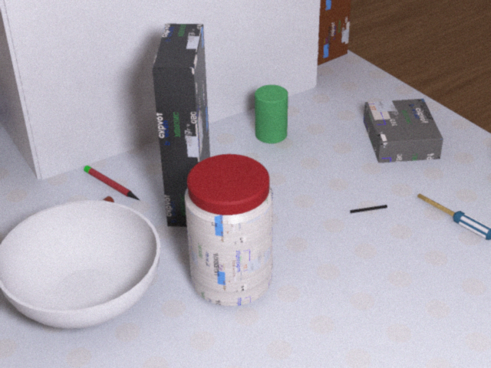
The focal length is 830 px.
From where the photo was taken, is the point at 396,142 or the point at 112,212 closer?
the point at 112,212

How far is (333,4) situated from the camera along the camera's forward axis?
1.051 meters

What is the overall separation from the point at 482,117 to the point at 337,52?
142.7 centimetres

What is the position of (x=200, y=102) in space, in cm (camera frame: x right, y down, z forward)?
(-4.3, -7.8, 78.6)

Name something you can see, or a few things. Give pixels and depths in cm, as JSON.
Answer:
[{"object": "pen", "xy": [110, 182], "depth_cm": 89.2}, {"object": "cylinder", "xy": [271, 113], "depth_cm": 92.9}]

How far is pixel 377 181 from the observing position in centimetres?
89.8

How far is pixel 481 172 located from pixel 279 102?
9.25 inches

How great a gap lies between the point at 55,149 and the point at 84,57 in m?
0.110

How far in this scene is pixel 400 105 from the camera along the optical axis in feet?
3.161

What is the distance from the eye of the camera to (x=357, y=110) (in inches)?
39.72

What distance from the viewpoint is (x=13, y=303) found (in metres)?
0.700

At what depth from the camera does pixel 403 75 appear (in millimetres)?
2603

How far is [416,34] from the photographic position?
2811 millimetres

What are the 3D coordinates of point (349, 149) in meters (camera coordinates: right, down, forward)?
(0.119, -0.040, 0.945)

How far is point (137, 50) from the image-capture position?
0.883m

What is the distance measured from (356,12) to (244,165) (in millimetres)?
2341

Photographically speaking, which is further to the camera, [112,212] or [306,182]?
[306,182]

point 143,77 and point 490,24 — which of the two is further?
point 490,24
